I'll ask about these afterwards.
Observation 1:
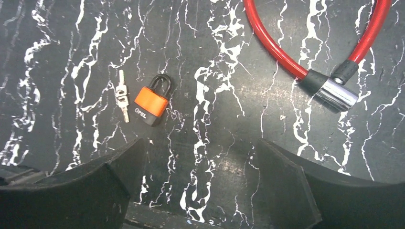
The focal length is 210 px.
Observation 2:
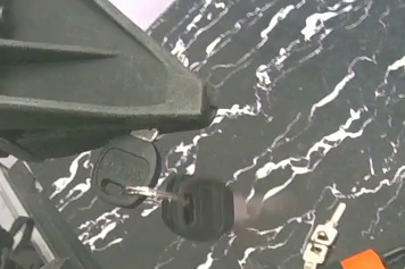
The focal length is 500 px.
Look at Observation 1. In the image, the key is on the left.
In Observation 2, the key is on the left.
